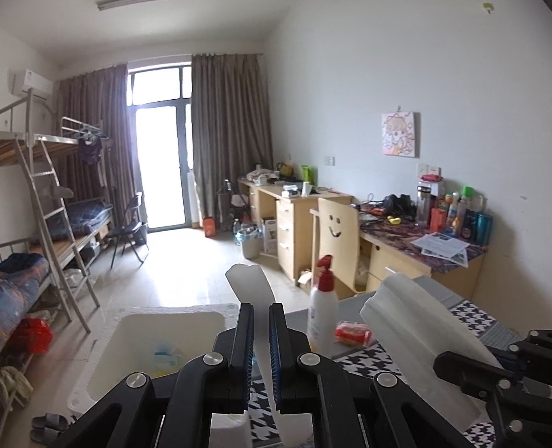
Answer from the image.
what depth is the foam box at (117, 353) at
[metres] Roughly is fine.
about 0.2 m

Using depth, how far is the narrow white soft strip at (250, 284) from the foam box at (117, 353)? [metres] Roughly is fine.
about 0.2 m

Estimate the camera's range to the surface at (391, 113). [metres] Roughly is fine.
about 1.4 m

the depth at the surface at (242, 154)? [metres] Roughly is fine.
about 3.6 m

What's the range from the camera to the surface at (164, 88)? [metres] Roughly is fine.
about 3.1 m

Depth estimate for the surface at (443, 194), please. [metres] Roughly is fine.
about 1.2 m

